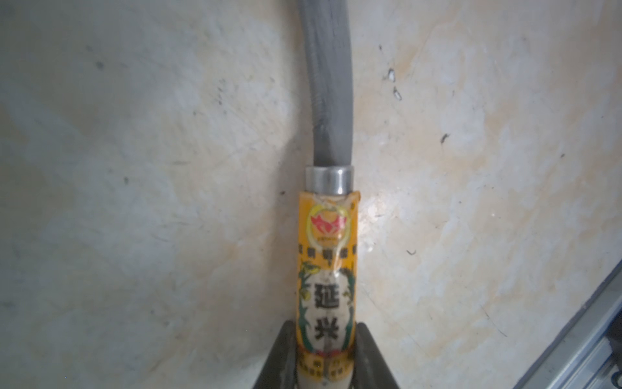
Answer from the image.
The range from the camera to the surface at 389,68 is 8.6 centimeters.
In terms of distance to the camera, between the surface at 372,196 and the surface at 118,64 the larger belongs to the surface at 372,196.
Between the surface at 201,124 and the surface at 461,146, the greater distance from the camera belongs to the surface at 461,146.
The distance of the surface at 551,272 from the surface at 118,64 is about 23.8 centimeters.
When the surface at 477,163 and the surface at 551,272 are compared by camera distance, the farther is the surface at 551,272.
Between the surface at 201,124 and the surface at 372,196, the distance is 6.9 centimeters.
